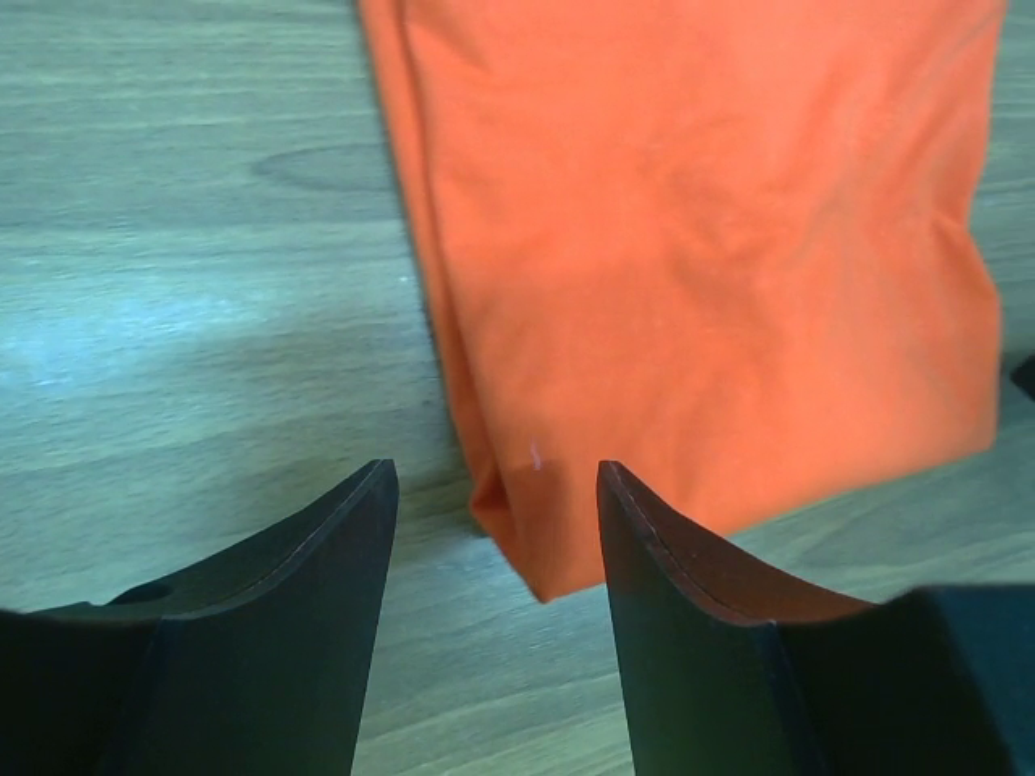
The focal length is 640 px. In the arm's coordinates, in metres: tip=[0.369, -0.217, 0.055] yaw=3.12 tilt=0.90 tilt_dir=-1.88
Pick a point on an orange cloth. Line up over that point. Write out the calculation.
Orange cloth: at (705, 275)
Going straight down, the gripper lands at: (456, 456)
Error right in the picture ~ 0.075 m
Error up in the picture ~ 0.054 m
Picture right, in the arm's axes = (cos(yaw), sin(yaw)) = (cos(3.12), sin(3.12)) = (-1.000, 0.022)
Picture up, in the arm's axes = (-sin(yaw), cos(yaw)) = (-0.022, -1.000)
Move = error right * picture right + error up * picture up = 0.075 * (-1.000, 0.022) + 0.054 * (-0.022, -1.000) = (-0.076, -0.052) m
Goal = tip + move = (0.369, -0.217) + (-0.076, -0.052) = (0.293, -0.269) m
Length of the move = sqrt((-0.076)**2 + (-0.052)**2) = 0.092 m
Already lined up (within 0.02 m)? 0.092 >= 0.02, so no
